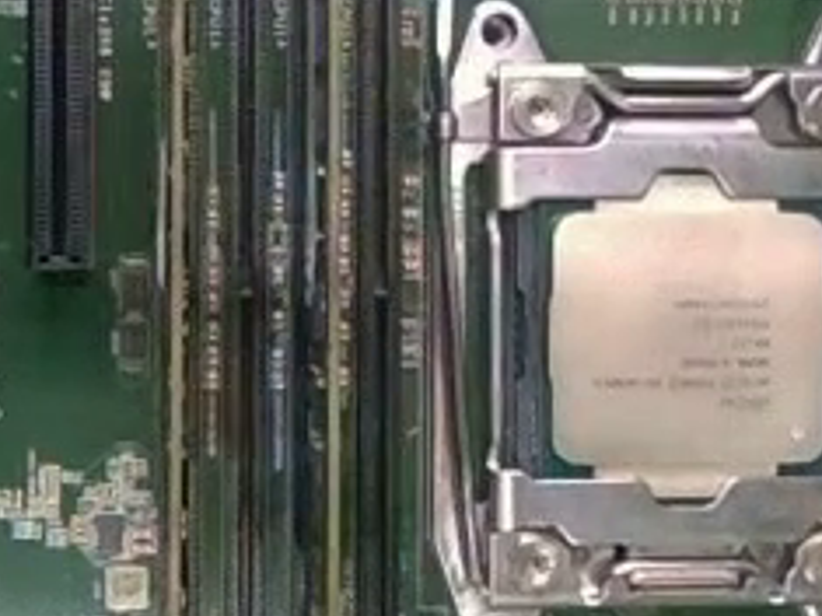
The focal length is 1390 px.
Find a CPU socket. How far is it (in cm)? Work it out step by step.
Position in the image: (673, 316)
Opposite edges: (683, 68), (683, 603)
Span in pixels = 603 - 68 = 535 px
Physical span: about 8.3 cm
Depth = focal length * physical span / span in pixels = 1390 * 8.3 / 535 = 21.6 cm
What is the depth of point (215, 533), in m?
0.21
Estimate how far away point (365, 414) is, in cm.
21.5
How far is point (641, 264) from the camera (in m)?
0.21
